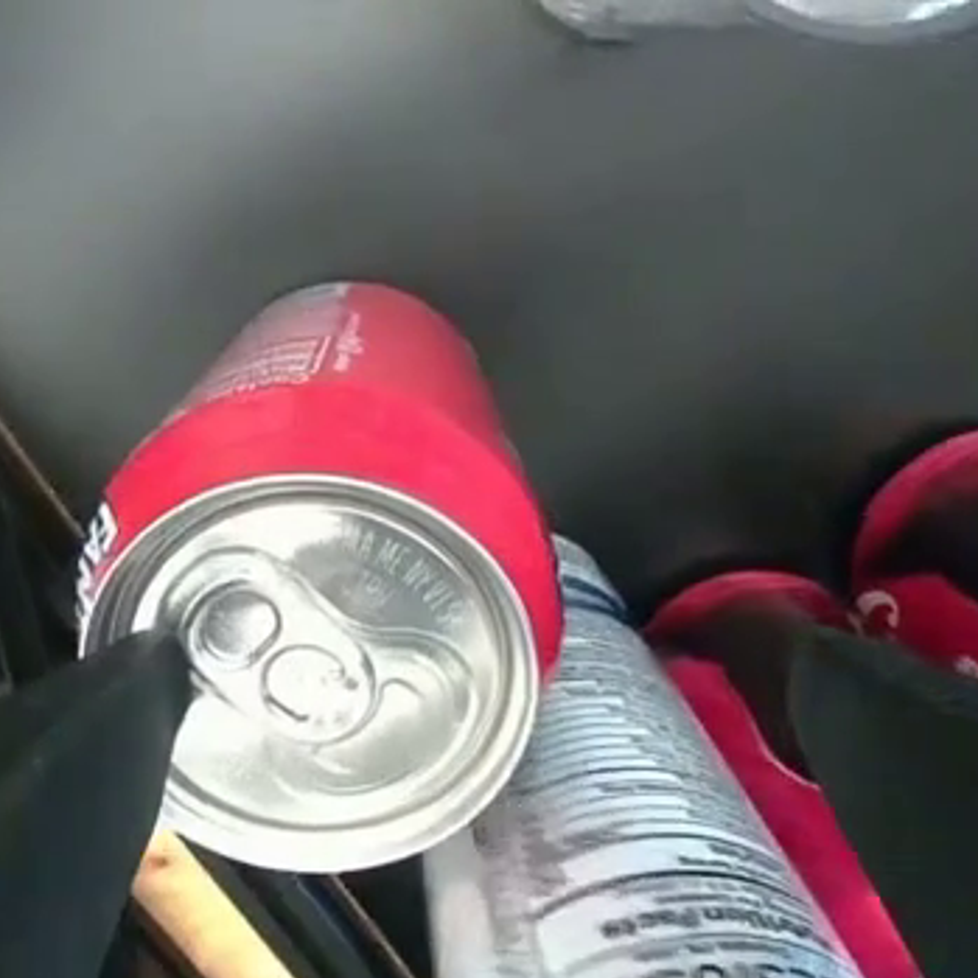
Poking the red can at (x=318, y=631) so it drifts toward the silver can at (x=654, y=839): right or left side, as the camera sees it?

left

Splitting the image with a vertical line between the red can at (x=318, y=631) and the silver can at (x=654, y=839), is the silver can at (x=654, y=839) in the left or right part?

right

